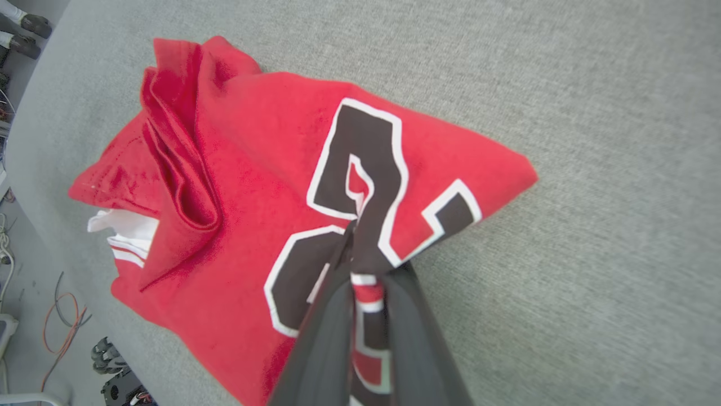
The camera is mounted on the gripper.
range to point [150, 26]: 24.1 cm.
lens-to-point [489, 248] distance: 12.0 cm.
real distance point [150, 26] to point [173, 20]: 3.3 cm.
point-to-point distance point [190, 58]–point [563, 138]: 19.9 cm.
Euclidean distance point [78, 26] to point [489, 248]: 48.9 cm.
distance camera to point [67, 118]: 28.1 cm.
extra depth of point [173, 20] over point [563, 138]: 11.2 cm.
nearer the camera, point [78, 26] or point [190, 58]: Point [190, 58].
